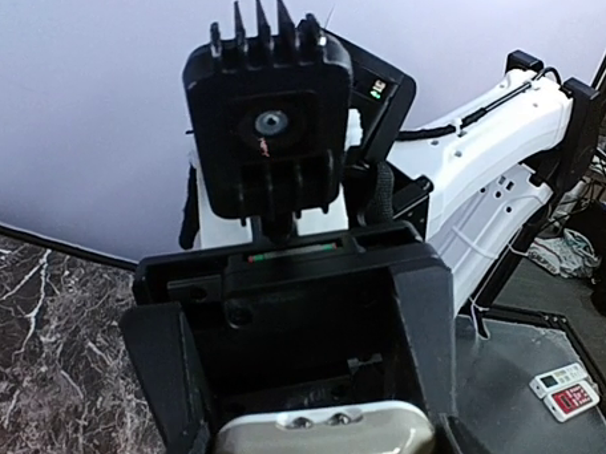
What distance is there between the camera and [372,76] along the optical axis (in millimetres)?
194

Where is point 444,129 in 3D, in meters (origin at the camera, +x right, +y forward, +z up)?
(0.100, 0.305, 0.068)

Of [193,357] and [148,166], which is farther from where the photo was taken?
[148,166]

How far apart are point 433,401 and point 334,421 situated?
0.04m

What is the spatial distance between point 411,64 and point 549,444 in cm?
57.7

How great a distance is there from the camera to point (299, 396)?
6.29 inches

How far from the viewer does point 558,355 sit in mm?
754

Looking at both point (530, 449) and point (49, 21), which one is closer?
point (49, 21)

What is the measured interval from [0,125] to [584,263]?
3507 millimetres

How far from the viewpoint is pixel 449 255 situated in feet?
1.42

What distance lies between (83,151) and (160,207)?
13.8cm

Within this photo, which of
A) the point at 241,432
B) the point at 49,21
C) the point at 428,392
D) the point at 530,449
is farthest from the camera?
the point at 530,449

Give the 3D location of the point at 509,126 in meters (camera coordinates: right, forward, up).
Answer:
(0.152, 0.305, 0.072)

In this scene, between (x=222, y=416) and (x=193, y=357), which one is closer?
(x=193, y=357)

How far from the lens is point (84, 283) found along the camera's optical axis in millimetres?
546

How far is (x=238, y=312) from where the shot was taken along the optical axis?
0.461ft

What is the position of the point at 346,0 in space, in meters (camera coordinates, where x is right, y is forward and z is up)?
(0.051, 0.503, 0.273)

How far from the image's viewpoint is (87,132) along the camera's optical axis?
1.865 feet

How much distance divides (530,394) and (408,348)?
0.66m

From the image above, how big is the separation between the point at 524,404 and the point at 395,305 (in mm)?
631

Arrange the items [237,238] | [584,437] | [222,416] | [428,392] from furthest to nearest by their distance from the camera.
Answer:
[584,437]
[237,238]
[222,416]
[428,392]

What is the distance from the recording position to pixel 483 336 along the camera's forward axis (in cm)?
73.5

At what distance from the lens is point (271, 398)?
0.521 feet
